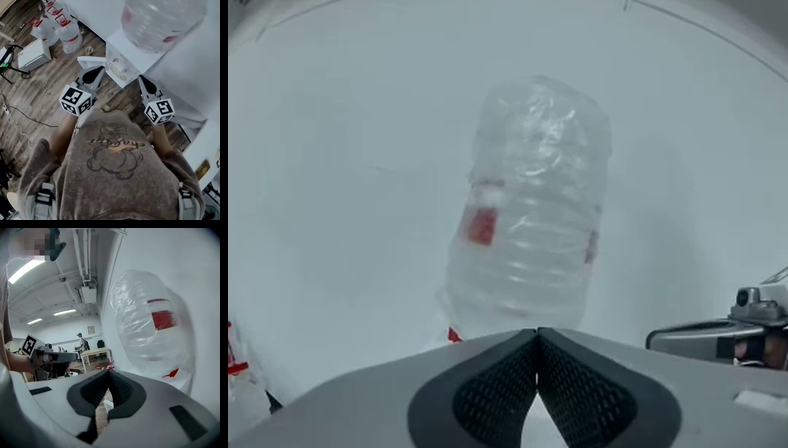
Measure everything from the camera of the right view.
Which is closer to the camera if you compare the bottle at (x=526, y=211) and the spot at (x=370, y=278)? The bottle at (x=526, y=211).
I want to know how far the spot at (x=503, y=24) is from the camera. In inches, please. About 25.3in.
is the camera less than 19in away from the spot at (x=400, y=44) No.
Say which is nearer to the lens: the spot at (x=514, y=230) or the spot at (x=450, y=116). The spot at (x=514, y=230).
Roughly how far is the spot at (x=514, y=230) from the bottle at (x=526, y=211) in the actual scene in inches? About 1.2in.
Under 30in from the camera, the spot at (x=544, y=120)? Yes.
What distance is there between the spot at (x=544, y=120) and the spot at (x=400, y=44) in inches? About 32.5in.
